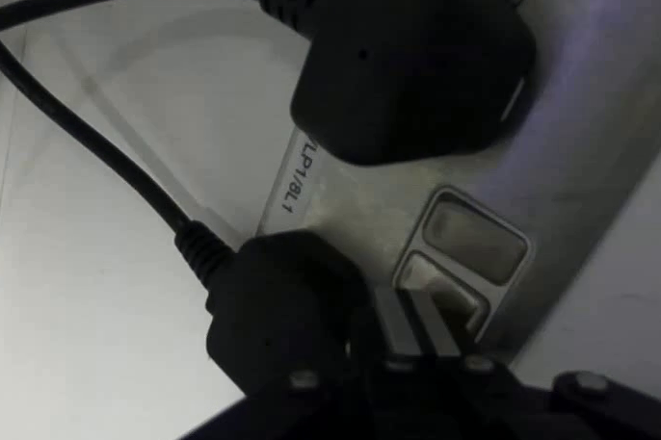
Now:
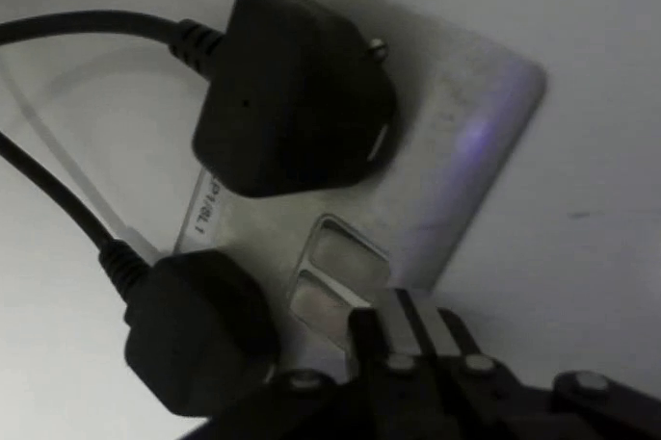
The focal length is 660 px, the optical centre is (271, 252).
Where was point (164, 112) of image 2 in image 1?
[245, 79]
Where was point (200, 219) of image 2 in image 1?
[289, 196]
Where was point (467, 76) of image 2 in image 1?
[631, 16]
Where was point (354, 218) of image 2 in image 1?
[479, 189]
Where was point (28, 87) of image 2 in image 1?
[89, 59]
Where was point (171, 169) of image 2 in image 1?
[255, 143]
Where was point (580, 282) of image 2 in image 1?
out of view
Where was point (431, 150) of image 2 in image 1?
[580, 106]
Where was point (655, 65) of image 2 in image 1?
out of view
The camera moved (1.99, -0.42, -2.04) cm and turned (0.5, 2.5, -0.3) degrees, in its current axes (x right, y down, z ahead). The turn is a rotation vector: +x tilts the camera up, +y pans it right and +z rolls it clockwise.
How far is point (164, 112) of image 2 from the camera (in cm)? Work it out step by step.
In image 1: (245, 79)
Lens distortion: small
Without the rotation = (245, 79) rotated by (-0.5, -2.5, 0.3) degrees = (217, 84)
Disparity in x = 217 - 164 = 53 px
Pixels from centre = 217 - 271 = -54 px
Depth = (focal length * move right - pixels from centre * move ahead) / disparity = (660 * 1.99 - (-54) * (-2.04)) / 53 = (1313.4 - 110.16) / 53 = 1203.24 / 53 = 22.7 cm
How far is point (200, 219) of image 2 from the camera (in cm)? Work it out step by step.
In image 1: (289, 196)
Lens distortion: small
Without the rotation = (289, 196) rotated by (-0.5, -2.5, 0.3) degrees = (260, 202)
Disparity in x = 260 - 200 = 60 px
Pixels from centre = 260 - 271 = -11 px
Depth = (focal length * move right - pixels from centre * move ahead) / disparity = (660 * 1.99 - (-11) * (-2.04)) / 60 = (1313.4 - 22.44) / 60 = 1290.96 / 60 = 21.5 cm
